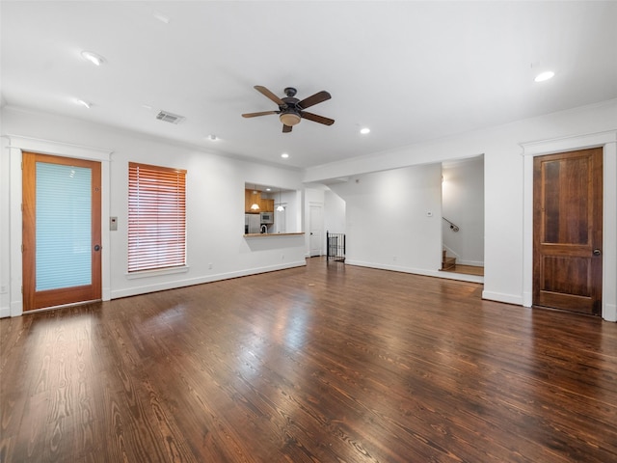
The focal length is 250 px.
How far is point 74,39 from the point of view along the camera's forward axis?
7.13ft

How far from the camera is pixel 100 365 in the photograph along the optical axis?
233 centimetres

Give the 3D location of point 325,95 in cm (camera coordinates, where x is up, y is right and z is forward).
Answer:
(141, 18, 262)

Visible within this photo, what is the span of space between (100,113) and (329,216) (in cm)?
811

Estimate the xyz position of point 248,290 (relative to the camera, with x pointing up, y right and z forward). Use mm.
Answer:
(-1154, -1173, 4891)

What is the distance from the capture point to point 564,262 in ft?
12.3

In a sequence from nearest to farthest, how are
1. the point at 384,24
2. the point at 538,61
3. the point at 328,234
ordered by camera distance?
the point at 384,24
the point at 538,61
the point at 328,234

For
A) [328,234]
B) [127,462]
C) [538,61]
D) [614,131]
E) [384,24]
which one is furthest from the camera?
[328,234]

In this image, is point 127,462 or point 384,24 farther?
point 384,24

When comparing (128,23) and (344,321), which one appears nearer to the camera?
(128,23)

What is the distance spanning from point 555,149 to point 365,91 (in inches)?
121

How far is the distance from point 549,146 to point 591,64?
1.48 meters

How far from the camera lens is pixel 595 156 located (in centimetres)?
351

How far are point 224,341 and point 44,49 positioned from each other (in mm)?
3289

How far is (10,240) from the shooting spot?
348 centimetres

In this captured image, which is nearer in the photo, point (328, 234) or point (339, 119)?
point (339, 119)

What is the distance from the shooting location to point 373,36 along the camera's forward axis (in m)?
2.13

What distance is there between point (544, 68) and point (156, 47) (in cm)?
381

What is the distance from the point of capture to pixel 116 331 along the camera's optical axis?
3055mm

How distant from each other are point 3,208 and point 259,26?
423 cm

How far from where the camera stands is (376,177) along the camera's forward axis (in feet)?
24.5

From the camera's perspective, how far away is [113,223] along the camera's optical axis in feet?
14.1

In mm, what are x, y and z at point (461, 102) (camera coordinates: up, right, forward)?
(1692, 2009, 3303)
